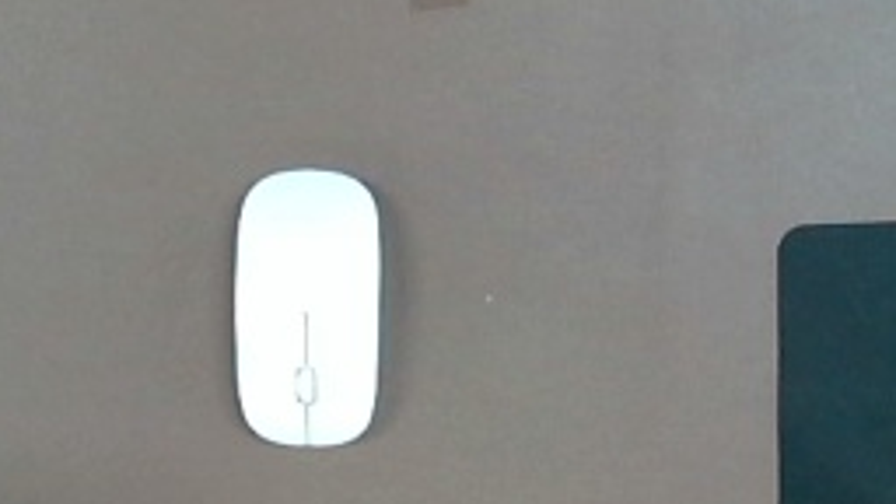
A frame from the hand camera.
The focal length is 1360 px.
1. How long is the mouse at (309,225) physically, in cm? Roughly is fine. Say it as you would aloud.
Eleven centimetres.
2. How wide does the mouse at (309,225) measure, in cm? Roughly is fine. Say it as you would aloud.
Six centimetres.
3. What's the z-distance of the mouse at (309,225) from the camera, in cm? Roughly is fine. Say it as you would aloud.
Fifty-four centimetres.
